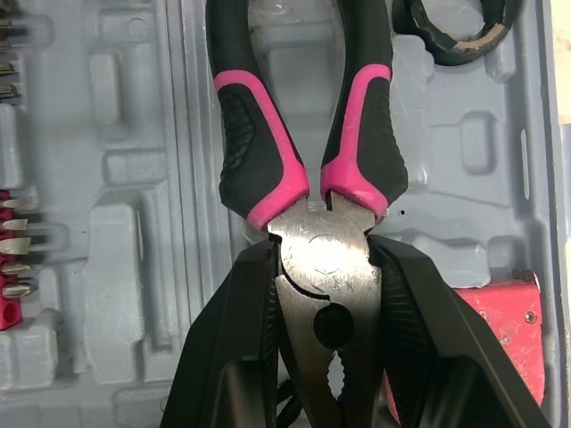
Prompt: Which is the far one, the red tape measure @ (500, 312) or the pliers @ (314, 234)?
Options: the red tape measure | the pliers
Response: the red tape measure

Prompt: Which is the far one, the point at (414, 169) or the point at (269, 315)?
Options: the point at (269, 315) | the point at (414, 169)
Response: the point at (414, 169)

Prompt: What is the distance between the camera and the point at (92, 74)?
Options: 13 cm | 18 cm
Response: 13 cm

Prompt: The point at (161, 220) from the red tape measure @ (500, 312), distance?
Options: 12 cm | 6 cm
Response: 12 cm

